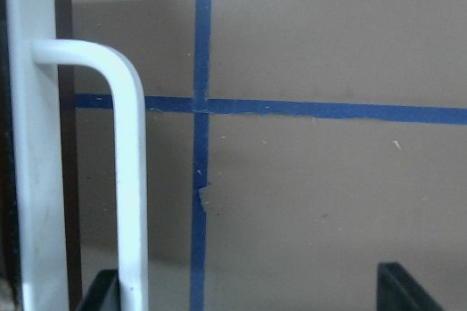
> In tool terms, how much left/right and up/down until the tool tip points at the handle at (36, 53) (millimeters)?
left: 69 and up: 83
